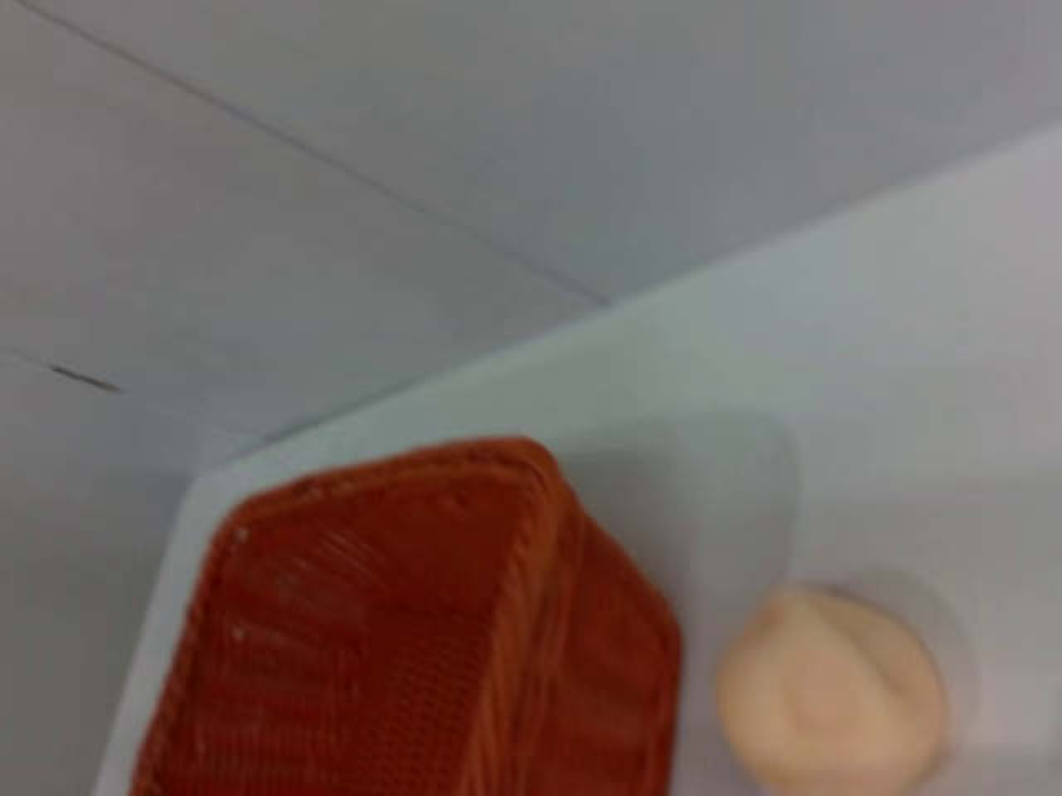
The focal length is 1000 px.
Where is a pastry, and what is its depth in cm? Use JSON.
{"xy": [830, 687], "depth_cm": 26.1}
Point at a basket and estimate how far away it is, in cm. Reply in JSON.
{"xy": [417, 649], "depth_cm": 47.9}
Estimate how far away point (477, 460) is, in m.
0.34
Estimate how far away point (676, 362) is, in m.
0.42
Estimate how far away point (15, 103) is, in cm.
40.0
